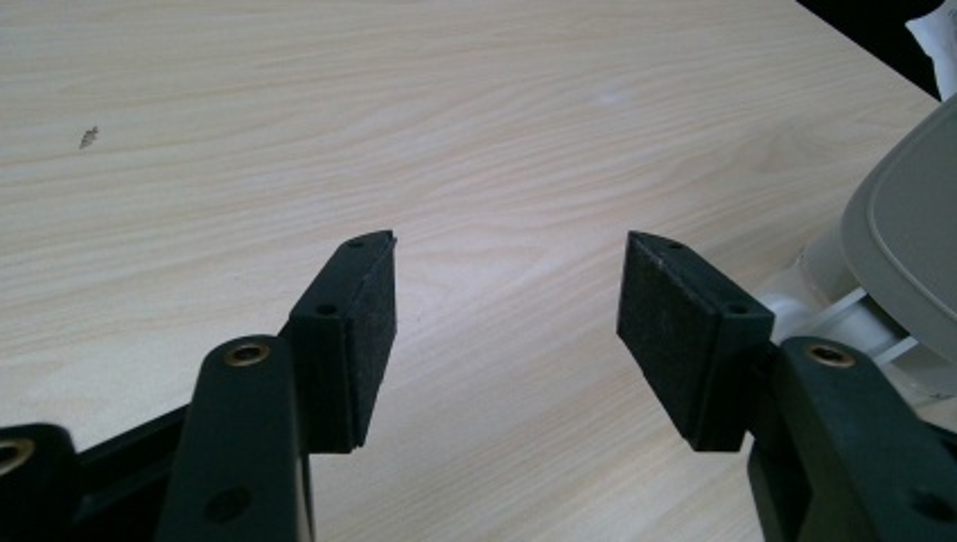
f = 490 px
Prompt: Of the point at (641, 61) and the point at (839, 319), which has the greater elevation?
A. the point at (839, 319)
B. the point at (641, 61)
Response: A. the point at (839, 319)

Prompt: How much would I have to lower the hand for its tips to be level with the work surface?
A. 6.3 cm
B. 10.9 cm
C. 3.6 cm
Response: B. 10.9 cm

